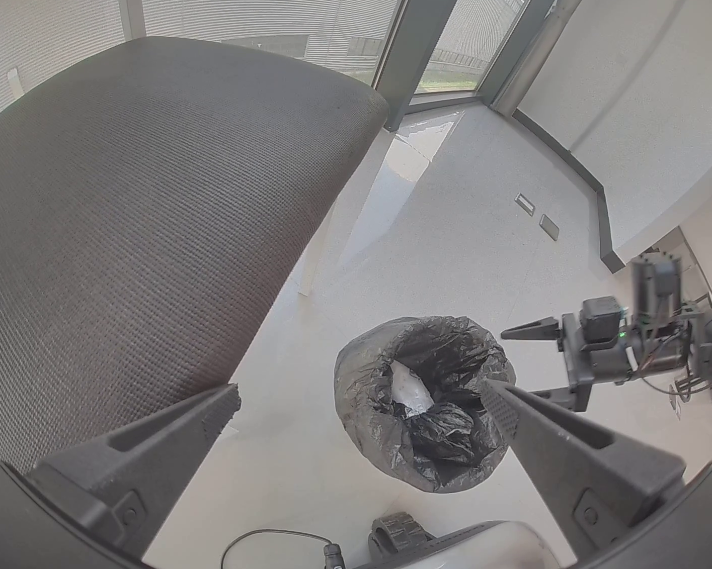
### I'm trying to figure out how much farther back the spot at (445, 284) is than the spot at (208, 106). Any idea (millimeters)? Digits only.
579

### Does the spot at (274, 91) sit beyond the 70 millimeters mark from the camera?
yes

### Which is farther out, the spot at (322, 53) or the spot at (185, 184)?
spot at (322, 53)

